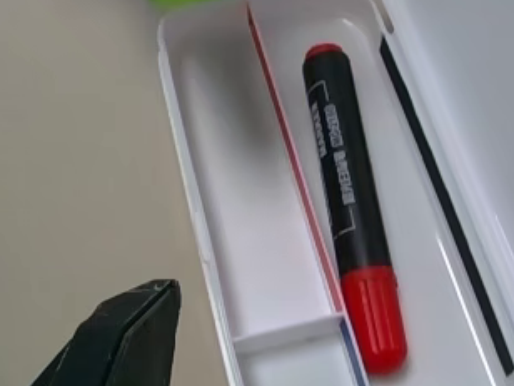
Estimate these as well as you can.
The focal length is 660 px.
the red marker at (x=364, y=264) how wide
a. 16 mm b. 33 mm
a. 16 mm
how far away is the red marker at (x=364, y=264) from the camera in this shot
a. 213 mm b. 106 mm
a. 213 mm
